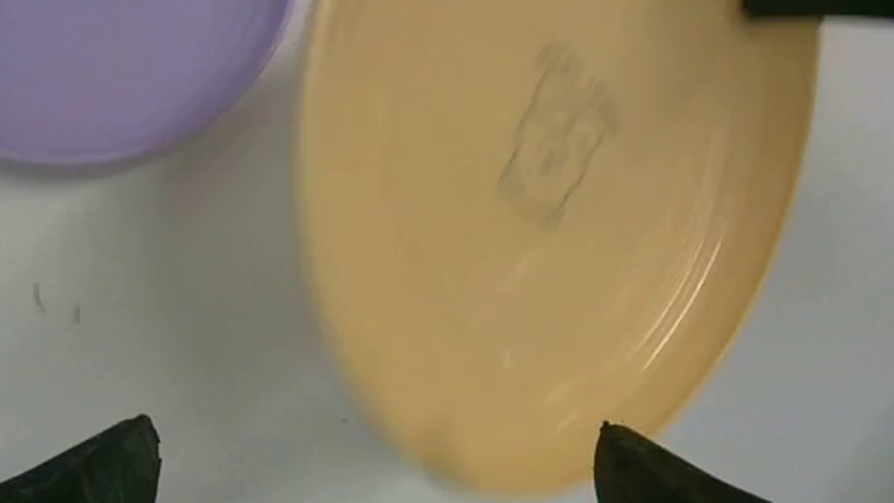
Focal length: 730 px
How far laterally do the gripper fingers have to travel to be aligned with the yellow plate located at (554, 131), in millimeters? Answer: 47 millimeters right
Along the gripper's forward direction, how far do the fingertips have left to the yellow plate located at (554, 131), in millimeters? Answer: 99 millimeters
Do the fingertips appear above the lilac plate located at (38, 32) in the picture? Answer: No
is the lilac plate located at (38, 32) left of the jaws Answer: Yes
